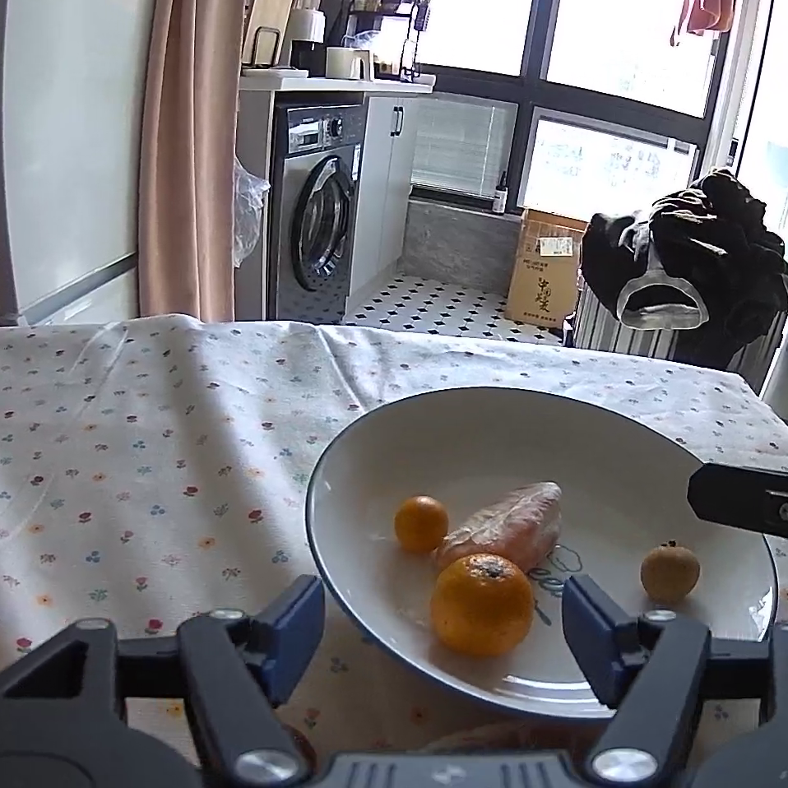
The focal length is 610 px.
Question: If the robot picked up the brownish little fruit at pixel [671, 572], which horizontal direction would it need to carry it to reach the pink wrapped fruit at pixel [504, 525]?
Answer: left

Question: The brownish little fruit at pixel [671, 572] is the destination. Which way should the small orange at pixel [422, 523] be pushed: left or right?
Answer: right

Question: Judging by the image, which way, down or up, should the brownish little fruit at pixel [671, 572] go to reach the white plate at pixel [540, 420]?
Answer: up

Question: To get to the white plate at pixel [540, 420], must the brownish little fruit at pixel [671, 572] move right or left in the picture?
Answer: left

